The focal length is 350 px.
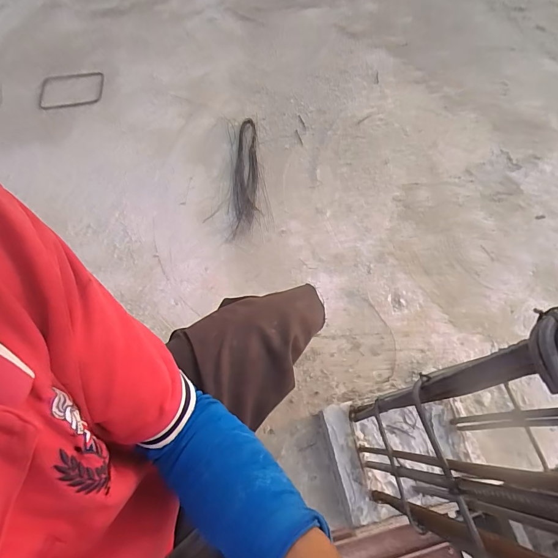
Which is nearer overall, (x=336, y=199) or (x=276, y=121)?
(x=336, y=199)

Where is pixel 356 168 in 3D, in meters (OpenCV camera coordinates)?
(0.245, -0.349, 1.111)

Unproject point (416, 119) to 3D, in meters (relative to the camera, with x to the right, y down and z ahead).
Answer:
(0.453, -0.525, 1.158)

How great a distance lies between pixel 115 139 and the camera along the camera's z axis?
4.319ft

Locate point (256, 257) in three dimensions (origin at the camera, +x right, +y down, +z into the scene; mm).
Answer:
(-62, -57, 946)

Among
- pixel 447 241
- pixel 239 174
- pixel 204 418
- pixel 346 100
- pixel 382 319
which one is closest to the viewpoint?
pixel 204 418

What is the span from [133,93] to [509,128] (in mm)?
1423

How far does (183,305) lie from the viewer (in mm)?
911

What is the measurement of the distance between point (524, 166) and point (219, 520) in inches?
51.10

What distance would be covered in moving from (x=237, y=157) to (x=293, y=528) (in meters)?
1.105

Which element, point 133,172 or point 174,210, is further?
point 133,172

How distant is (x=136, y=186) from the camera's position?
1143 mm

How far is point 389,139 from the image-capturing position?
3.783ft

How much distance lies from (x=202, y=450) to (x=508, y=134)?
1.393 m

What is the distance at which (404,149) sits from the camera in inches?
44.49

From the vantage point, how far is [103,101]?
1405 millimetres

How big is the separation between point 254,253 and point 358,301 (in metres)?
0.303

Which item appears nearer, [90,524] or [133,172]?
[90,524]

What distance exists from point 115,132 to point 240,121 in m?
0.490

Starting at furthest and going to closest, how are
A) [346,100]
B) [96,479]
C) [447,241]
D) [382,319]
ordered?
[346,100], [447,241], [382,319], [96,479]

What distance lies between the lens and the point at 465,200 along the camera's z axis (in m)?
1.046

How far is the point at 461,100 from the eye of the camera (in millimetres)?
1291

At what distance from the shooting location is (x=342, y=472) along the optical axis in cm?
68.5
